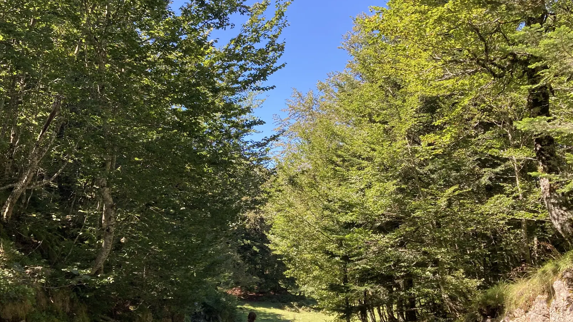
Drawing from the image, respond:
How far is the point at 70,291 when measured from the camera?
742 cm

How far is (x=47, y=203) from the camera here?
8244mm

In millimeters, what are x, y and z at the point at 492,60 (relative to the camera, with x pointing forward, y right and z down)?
(6467, 3836, -1886)

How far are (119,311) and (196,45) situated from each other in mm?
8648

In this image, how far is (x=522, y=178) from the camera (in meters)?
8.99

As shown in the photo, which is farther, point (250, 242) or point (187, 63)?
point (250, 242)

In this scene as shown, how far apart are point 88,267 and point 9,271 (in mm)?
2609

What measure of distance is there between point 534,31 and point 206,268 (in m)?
12.8

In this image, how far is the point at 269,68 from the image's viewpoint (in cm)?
816

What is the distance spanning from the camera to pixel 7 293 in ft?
17.0

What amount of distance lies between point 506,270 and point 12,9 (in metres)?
12.8

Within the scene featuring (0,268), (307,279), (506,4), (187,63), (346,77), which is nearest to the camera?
(0,268)

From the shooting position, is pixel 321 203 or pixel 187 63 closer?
pixel 187 63

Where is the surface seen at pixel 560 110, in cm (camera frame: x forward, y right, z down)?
(616, 482, -88)

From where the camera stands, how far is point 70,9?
597 cm

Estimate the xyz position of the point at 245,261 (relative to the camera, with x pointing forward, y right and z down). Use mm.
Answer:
(34797, -4369, 10647)

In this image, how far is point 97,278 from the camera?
6.57m

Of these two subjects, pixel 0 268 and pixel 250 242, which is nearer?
pixel 0 268

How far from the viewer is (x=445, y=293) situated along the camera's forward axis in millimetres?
8500

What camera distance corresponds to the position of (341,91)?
16948 millimetres

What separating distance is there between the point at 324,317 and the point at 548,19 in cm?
2864

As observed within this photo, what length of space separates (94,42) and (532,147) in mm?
9509

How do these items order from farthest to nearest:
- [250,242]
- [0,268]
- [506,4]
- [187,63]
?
1. [250,242]
2. [187,63]
3. [506,4]
4. [0,268]
